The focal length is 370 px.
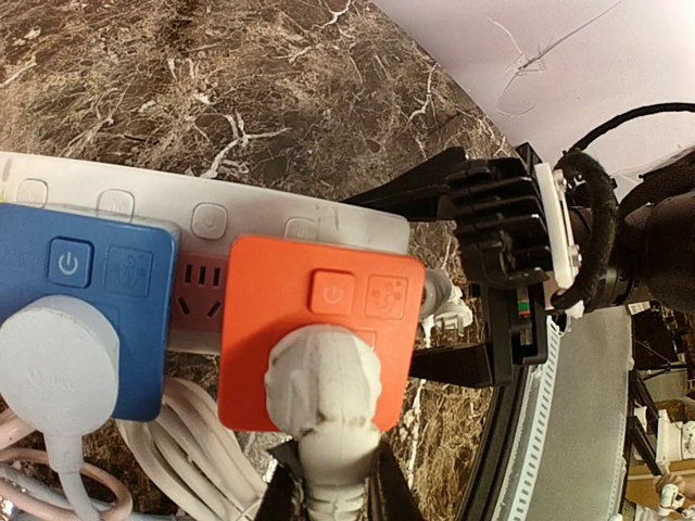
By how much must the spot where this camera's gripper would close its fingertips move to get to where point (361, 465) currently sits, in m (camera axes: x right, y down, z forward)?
(0.003, -0.007, -0.014)

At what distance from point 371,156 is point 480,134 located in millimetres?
260

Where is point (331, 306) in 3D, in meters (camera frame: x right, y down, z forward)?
(-0.002, 0.012, 0.104)

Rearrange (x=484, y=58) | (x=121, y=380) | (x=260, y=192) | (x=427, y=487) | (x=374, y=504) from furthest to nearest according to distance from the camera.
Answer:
(x=484, y=58)
(x=427, y=487)
(x=260, y=192)
(x=121, y=380)
(x=374, y=504)

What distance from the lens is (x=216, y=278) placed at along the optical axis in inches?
5.98

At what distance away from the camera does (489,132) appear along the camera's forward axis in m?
0.531

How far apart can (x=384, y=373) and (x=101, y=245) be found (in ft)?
0.301

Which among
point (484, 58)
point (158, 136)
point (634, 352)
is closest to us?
point (158, 136)

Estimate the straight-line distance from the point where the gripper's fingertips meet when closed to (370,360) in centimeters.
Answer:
2.9

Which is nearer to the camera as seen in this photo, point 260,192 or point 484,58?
point 260,192

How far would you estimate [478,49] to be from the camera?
21.07 inches

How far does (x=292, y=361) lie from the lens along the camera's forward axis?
0.295 feet

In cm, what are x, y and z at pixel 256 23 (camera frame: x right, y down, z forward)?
(-8.4, -24.6, 32.5)

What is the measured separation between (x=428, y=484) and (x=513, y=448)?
0.429 feet

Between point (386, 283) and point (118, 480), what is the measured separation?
0.588ft

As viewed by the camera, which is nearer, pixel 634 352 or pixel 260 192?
pixel 260 192

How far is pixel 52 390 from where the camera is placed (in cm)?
7.6

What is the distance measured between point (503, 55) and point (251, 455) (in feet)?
2.181

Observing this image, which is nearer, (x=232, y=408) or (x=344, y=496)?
(x=344, y=496)

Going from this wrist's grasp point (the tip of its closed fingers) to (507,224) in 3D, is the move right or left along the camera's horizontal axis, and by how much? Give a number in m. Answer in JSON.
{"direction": "right", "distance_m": 0.042}

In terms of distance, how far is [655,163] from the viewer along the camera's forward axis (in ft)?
1.731

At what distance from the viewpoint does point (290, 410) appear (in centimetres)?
8.5

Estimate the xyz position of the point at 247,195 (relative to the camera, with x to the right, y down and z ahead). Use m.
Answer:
(-0.040, -0.029, 0.157)

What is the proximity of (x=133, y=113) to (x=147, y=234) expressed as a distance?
183mm

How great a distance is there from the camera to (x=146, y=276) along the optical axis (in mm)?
97

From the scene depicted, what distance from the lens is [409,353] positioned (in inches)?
4.41

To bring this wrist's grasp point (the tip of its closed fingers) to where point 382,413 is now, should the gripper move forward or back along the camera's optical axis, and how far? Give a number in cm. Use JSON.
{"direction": "forward", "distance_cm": 1.7}
